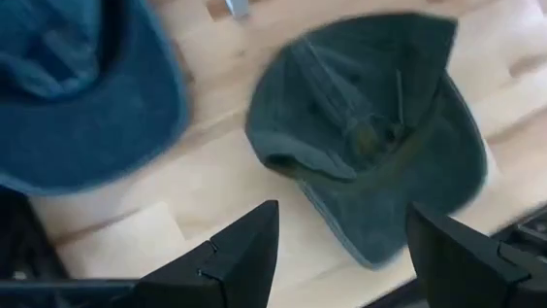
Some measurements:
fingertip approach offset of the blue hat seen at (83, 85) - 174 mm
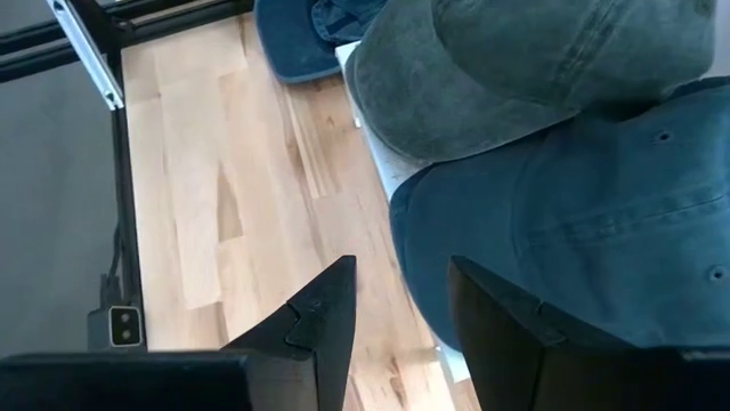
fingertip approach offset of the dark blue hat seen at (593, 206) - 79 mm
